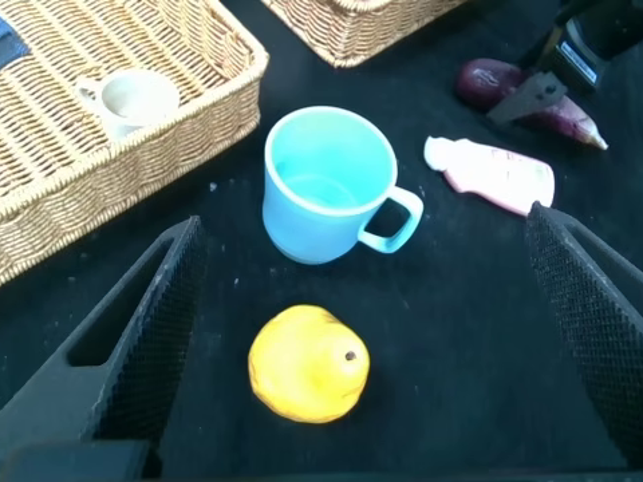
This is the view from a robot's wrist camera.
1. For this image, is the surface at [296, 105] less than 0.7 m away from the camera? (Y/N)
Y
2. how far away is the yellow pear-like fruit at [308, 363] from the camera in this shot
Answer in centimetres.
Approx. 23.4 cm
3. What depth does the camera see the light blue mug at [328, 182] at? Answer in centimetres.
Approx. 33.3 cm
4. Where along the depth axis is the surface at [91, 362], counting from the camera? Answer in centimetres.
Approx. 8.0 cm
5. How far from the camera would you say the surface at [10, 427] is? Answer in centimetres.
Approx. 6.7 cm
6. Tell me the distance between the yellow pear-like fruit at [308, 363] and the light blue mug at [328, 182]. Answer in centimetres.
Approx. 14.9 cm
